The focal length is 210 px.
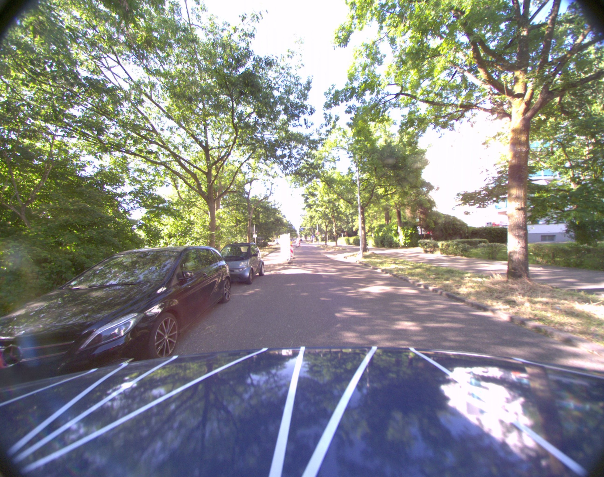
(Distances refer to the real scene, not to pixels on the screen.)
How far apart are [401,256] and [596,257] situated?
30.4ft

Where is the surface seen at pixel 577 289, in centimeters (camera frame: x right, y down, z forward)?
(741, 131, 572)

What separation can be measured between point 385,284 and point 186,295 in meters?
6.50

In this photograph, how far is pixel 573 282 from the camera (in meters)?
6.41

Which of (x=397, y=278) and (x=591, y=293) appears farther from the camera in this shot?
(x=397, y=278)

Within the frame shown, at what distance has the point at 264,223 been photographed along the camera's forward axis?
33.0 meters

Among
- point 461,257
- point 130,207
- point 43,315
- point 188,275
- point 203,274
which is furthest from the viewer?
point 461,257

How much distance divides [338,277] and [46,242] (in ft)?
28.1

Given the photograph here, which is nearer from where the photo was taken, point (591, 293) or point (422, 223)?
point (591, 293)

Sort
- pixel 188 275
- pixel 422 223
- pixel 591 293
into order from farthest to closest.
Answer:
pixel 422 223
pixel 591 293
pixel 188 275

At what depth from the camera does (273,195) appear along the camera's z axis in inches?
964

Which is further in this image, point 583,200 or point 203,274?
point 583,200

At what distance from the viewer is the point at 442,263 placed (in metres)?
11.8

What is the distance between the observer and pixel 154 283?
3341mm

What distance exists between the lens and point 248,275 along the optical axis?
759 centimetres

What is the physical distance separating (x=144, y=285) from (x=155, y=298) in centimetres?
45

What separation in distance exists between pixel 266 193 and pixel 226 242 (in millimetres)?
7261

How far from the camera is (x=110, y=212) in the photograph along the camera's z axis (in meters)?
7.90

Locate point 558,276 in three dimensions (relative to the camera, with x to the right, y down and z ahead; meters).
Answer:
(8.77, 1.21, 7.28)

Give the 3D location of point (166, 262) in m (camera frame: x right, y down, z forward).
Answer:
(-2.36, 0.38, 3.66)

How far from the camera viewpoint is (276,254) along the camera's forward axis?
2466 cm

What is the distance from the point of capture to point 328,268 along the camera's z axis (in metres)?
11.9

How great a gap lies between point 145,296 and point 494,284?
7.59 m
